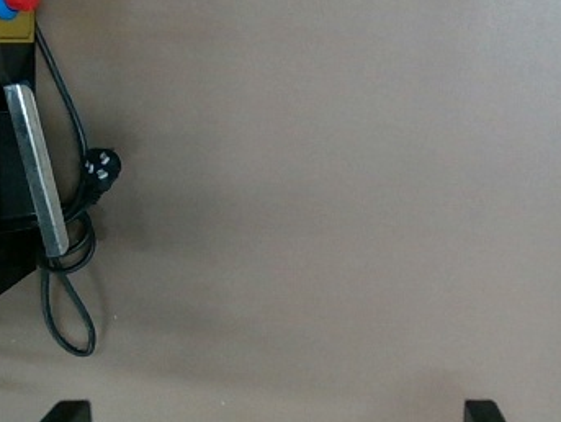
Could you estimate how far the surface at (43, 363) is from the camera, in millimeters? Around 710 mm.
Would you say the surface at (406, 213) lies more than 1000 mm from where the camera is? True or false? False.
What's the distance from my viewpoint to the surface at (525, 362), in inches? Around 24.8 in.
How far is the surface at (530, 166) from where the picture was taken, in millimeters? Roughly 577 mm.
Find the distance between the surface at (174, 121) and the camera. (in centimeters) 61.6 cm or so.
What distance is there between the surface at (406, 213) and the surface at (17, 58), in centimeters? Approximately 37.9 cm.
